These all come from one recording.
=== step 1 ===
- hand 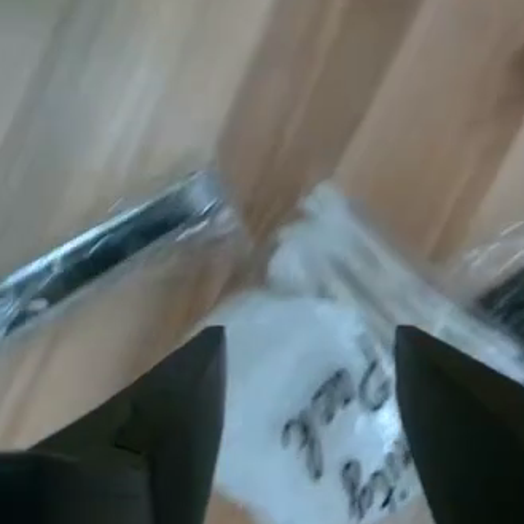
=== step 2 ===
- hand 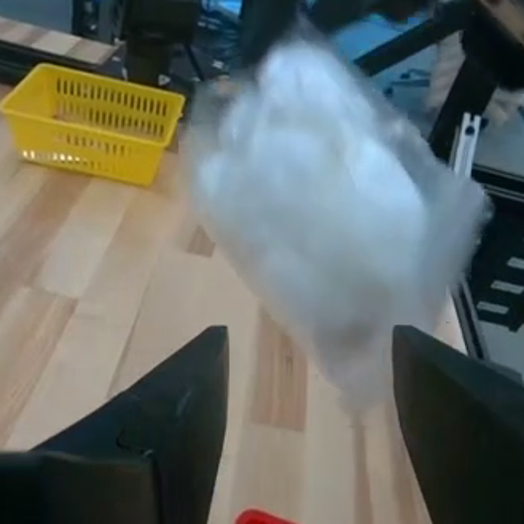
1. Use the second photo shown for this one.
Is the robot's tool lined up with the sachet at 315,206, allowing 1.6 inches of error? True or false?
True.
